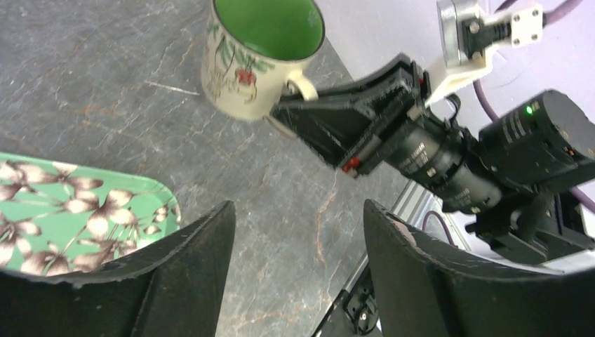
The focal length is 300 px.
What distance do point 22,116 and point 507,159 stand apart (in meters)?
0.434

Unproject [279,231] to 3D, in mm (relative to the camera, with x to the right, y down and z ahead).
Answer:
(-33, 90, 444)

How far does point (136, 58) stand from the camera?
38.1 cm

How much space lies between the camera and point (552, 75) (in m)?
0.491

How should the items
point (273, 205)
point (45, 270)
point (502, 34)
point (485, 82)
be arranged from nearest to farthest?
point (502, 34) → point (45, 270) → point (273, 205) → point (485, 82)

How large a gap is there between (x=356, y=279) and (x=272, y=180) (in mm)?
225

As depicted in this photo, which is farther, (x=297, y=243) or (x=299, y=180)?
(x=299, y=180)

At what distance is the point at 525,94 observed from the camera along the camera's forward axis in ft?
1.720

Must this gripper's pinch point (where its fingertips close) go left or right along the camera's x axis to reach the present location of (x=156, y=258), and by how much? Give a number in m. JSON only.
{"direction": "left", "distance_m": 0.037}

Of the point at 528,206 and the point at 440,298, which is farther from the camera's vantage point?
the point at 528,206

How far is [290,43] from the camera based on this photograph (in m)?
0.312

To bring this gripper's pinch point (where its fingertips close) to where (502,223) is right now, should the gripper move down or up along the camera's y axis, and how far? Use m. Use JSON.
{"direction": "down", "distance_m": 0.028}

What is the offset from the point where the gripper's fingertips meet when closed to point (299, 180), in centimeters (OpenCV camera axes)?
(-0.2, 0.0, 34.3)

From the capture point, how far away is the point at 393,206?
631 millimetres

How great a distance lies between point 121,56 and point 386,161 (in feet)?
1.117

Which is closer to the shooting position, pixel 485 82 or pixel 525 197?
pixel 525 197

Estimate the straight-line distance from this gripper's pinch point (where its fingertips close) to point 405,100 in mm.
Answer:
125

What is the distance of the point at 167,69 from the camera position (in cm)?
40.3

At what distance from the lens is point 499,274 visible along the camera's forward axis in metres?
0.062

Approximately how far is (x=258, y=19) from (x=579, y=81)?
20.19 inches

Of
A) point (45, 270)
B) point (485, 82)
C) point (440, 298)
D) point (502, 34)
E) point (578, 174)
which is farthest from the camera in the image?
point (485, 82)

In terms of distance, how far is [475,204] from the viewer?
0.261m

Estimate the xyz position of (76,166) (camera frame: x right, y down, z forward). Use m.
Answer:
(-0.223, -0.003, 0.296)

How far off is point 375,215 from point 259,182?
0.336 metres

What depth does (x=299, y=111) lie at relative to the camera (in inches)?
10.47

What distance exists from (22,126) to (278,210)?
0.999ft

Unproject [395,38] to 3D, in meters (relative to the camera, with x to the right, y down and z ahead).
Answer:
(0.183, -0.259, 0.595)
